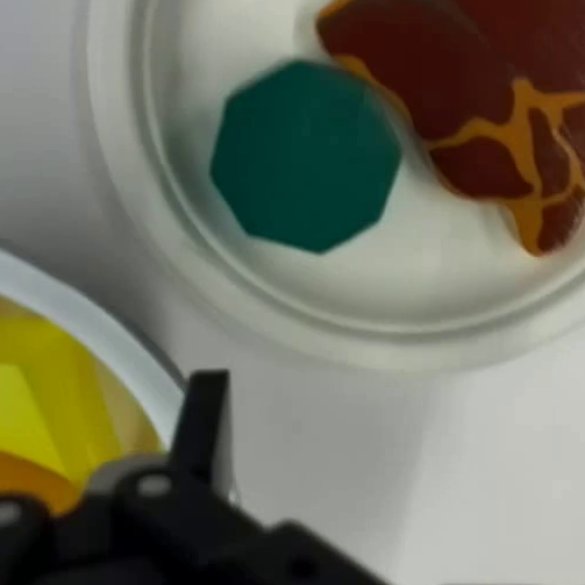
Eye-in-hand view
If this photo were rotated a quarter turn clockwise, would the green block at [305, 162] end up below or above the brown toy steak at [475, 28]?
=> above
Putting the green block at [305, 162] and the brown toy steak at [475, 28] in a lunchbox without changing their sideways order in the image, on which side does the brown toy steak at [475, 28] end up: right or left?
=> right
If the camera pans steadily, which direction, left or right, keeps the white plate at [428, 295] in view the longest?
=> right
